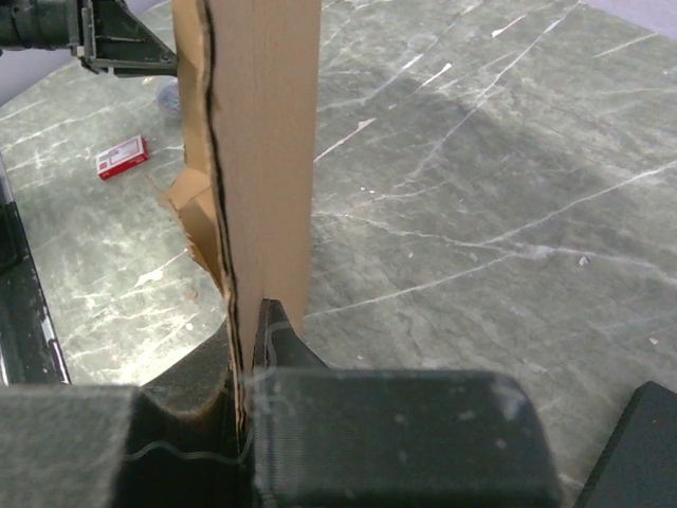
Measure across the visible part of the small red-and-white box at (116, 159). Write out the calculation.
Physical size ≈ 7.3 cm
Edges: (97, 169), (146, 146)
Size in the image = √((146 − 97)² + (169 − 146)²) = 54 px
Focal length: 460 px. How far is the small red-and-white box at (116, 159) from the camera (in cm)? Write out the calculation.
Depth = focal length × physical size / size in the image = 460 × 7.3 / 54 = 62.2 cm
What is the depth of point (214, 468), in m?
0.058
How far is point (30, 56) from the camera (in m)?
0.774
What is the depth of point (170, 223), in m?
0.535
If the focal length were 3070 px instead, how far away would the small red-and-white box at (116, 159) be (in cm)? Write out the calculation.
Depth = focal length × physical size / size in the image = 3070 × 7.3 / 54 = 415.0 cm
